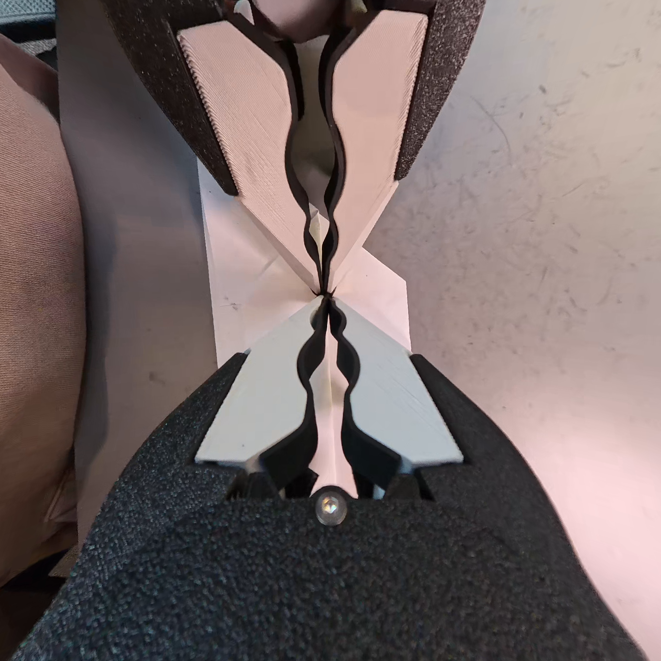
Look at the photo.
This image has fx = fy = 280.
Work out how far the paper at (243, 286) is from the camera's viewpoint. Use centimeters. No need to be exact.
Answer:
16 cm
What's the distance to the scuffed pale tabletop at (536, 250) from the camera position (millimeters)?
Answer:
148 mm
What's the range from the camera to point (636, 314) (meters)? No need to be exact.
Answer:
0.15 m
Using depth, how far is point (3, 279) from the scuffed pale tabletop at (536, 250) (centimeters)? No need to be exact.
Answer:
26 cm
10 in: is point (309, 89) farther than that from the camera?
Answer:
No
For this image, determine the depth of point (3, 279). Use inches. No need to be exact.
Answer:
5 in
